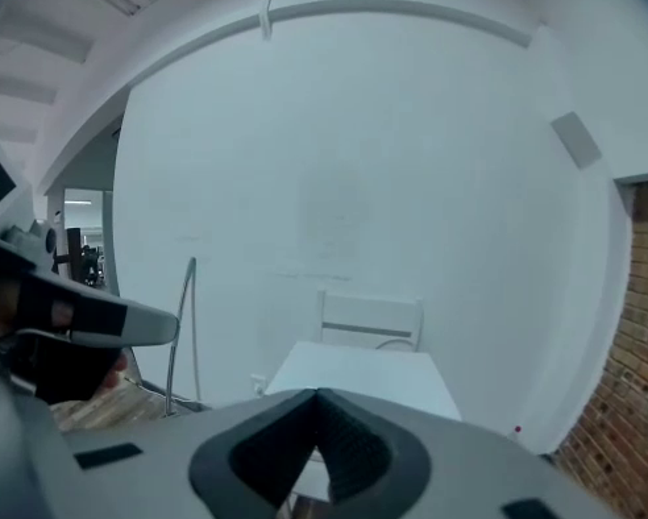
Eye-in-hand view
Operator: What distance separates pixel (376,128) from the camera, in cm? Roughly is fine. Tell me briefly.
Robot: About 61 centimetres.
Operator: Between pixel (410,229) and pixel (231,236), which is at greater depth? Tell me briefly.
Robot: Pixel (231,236) is further away.
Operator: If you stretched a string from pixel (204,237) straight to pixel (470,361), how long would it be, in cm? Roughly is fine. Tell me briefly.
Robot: 116 centimetres
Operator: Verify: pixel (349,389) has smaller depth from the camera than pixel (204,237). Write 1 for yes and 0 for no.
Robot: 1
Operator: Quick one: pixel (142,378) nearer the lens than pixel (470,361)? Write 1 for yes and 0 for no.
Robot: 0
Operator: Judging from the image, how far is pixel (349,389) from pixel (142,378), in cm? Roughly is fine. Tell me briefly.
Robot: About 153 centimetres apart.
